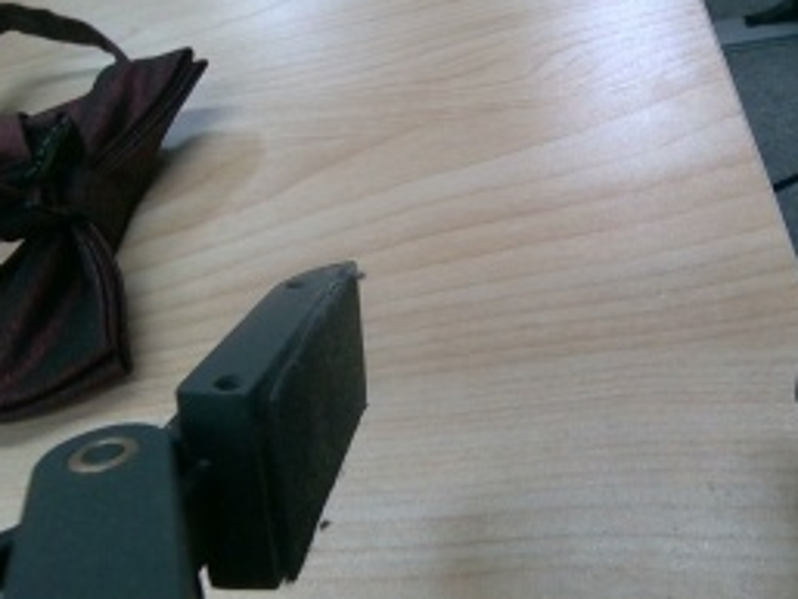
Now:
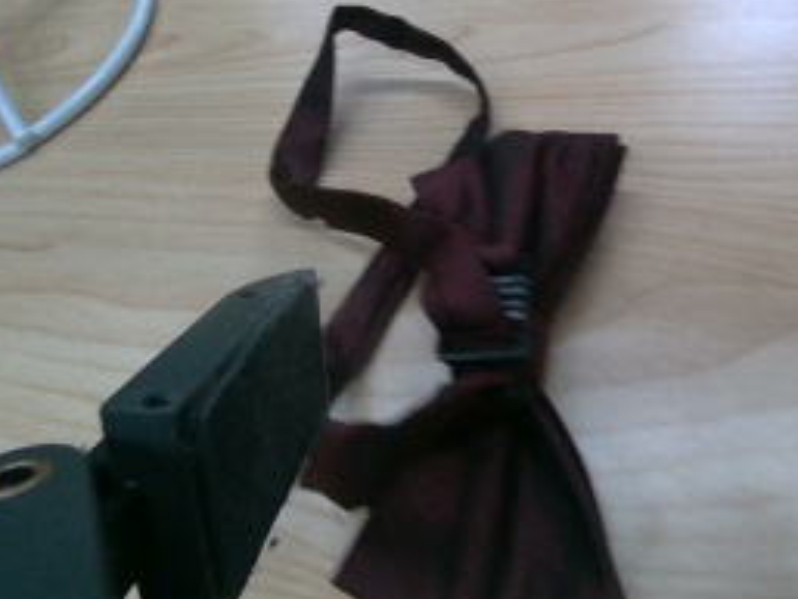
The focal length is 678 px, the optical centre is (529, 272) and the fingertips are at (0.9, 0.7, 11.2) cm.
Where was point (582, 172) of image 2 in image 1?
[163, 81]
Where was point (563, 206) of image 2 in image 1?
[145, 103]
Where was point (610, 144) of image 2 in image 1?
[189, 58]
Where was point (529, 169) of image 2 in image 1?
[115, 85]
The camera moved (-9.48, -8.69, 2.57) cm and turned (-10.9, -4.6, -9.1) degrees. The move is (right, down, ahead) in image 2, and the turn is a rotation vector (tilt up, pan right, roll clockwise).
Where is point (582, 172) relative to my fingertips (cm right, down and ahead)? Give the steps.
Match in image 1: (163, 81)
Lens distortion: small
Corrected for the turn = (163, 81) rotated by (10.9, 4.6, 9.1) degrees = (250, -113)
Disparity in x = 250 − 582 = -332 px
Pixels from centre = 250 − 529 = -279 px
Depth = (focal length × move right − pixels from centre × move ahead) ÷ disparity = (678 × (-9.48) − (-279) × 2.57) ÷ (-332) = (-6427.44 − (-717.03)) ÷ (-332) = -5710.41 ÷ (-332) = 17.2 cm
Right of the camera = (x − centre x) × depth ÷ focal length = (582 − 529) × 17.2 ÷ 678 = 1.3 cm
Down from the camera = (y − centre y) × depth ÷ focal length = (172 − 272) × 17.2 ÷ 678 = -2.5 cm
Offset = (right, down, depth) − fingertips = (1.3, -2.5, 17.2) − (0.9, 0.7, 11.2) = (0.4, -3.2, 6.0) cm
Between the fingers? no
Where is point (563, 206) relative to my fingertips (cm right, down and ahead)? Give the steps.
Match in image 1: (145, 103)
Lens distortion: small
Corrected for the turn = (145, 103) rotated by (10.9, 4.6, 9.1) degrees = (230, -90)
Disparity in x = 230 − 563 = -333 px
Pixels from centre = 230 − 529 = -299 px
Depth = (focal length × move right − pixels from centre × move ahead) ÷ disparity = (678 × (-9.48) − (-299) × 2.57) ÷ (-333) = (-6427.44 − (-768.43)) ÷ (-333) = -5659.01 ÷ (-333) = 17.0 cm
Right of the camera = (x − centre x) × depth ÷ focal length = (563 − 529) × 17.0 ÷ 678 = 0.9 cm
Down from the camera = (y − centre y) × depth ÷ focal length = (206 − 272) × 17.0 ÷ 678 = -1.7 cm
Offset = (right, down, depth) − fingertips = (0.9, -1.7, 17.0) − (0.9, 0.7, 11.2) = (0.0, -2.4, 5.8) cm
Between the fingers? no
